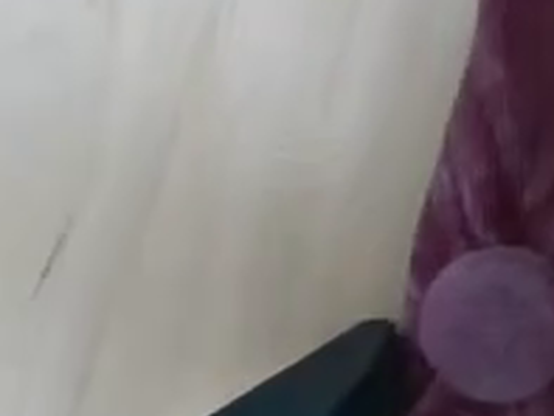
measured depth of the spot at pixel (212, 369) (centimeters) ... 10.6
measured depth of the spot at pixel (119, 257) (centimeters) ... 10.6
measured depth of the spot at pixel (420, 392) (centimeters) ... 9.7
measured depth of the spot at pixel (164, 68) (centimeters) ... 10.1
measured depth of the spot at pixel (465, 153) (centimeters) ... 9.4
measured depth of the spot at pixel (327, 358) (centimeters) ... 9.4
